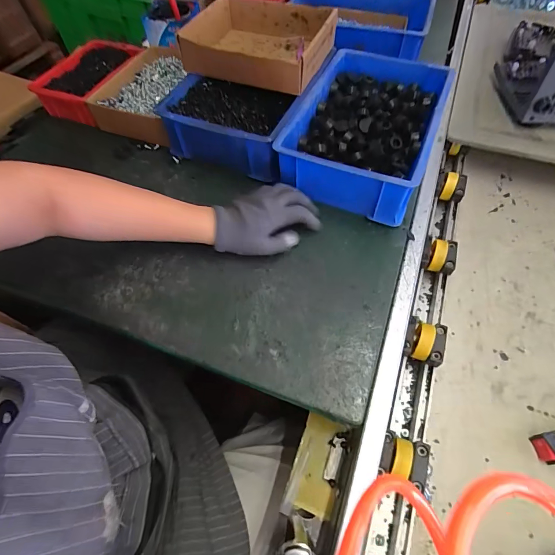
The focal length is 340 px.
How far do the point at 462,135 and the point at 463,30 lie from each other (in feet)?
1.373

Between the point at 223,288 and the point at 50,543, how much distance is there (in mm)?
281

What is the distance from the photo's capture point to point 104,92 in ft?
1.990

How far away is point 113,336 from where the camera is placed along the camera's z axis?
0.536 meters

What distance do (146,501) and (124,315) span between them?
21.1cm

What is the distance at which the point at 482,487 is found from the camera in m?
0.134

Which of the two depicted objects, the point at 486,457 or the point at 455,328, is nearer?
the point at 486,457

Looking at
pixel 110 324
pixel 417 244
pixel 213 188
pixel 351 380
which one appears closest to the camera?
pixel 351 380

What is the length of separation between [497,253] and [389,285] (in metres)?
0.251

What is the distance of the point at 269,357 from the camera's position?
15.32 inches

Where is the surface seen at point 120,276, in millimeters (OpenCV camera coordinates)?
(-209, -2, 450)

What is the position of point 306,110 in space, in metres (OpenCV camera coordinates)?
(0.043, -0.251, 0.506)

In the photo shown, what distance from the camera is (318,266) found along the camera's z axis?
45.0 cm

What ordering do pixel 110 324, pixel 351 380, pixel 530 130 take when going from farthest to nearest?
pixel 530 130
pixel 110 324
pixel 351 380

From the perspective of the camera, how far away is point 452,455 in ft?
1.333

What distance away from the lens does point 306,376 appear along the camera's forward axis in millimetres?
376

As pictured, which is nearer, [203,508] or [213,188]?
[203,508]

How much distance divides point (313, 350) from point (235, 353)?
9.1 cm

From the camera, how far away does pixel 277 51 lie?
599mm

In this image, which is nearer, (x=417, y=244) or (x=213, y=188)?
(x=417, y=244)

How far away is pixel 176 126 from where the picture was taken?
20.07 inches

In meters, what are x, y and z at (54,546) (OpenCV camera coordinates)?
(-0.141, 0.170, 0.212)

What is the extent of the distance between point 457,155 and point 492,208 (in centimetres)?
11.9
